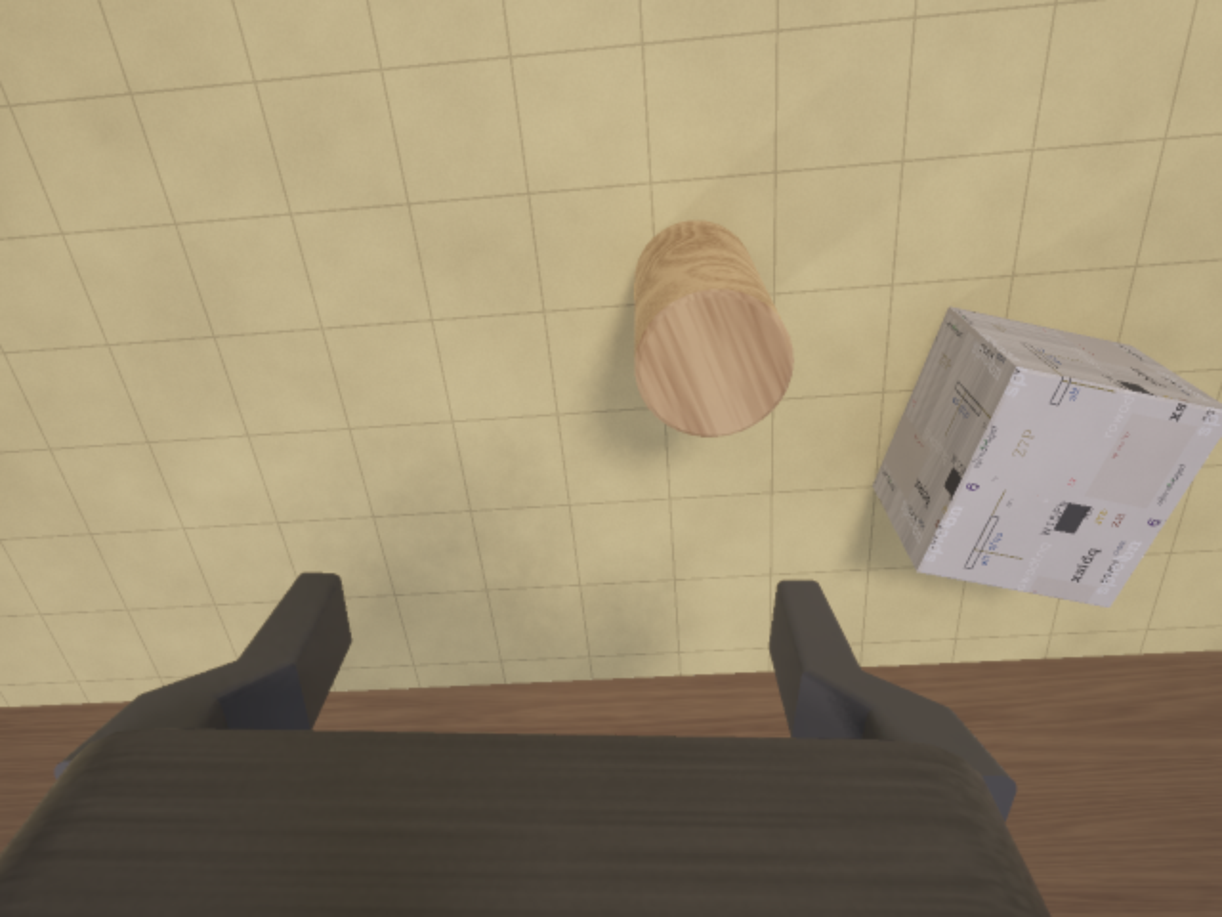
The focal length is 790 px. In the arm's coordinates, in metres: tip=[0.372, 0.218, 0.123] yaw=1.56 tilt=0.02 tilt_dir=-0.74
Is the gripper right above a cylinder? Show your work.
Cylinder: pixel (707, 333)
Where the gripper would land: (591, 358)
Offset right in the image: about 0.031 m
Offset up in the image: about 0.037 m
Image right, in the arm's axes = (cos(yaw), sin(yaw)) = (cos(1.56), sin(1.56)) = (0.011, 1.000)
Image up, in the arm's axes = (-sin(yaw), cos(yaw)) = (-1.000, 0.011)
Move = offset right * image right + offset up * image up = 0.031 * (0.011, 1.000) + 0.037 * (-1.000, 0.011) = (-0.037, 0.031) m
Goal = tip + move = (0.372, 0.218) + (-0.037, 0.031) = (0.335, 0.249) m
Length of the move = sqrt((-0.037)^2 + 0.031^2) = 0.048 m
Lined up (within 0.02 m)? 0.048 >= 0.02, so no
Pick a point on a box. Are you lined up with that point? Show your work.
Box: pixel (1041, 457)
Where the gripper would land: (591, 358)
Offset right in the image: about 0.130 m
Offset up in the image: about -0.005 m
Image right, in the arm's axes = (cos(yaw), sin(yaw)) = (cos(1.56), sin(1.56)) = (0.011, 1.000)
Image up, in the arm's axes = (-sin(yaw), cos(yaw)) = (-1.000, 0.011)
Move = offset right * image right + offset up * image up = 0.130 * (0.011, 1.000) + (-0.005) * (-1.000, 0.011) = (0.006, 0.130) m
Goal = tip + move = (0.372, 0.218) + (0.006, 0.130) = (0.378, 0.348) m
Length of the move = sqrt(0.006^2 + 0.130^2) = 0.130 m
Lined up (within 0.02 m)? 0.130 >= 0.02, so no
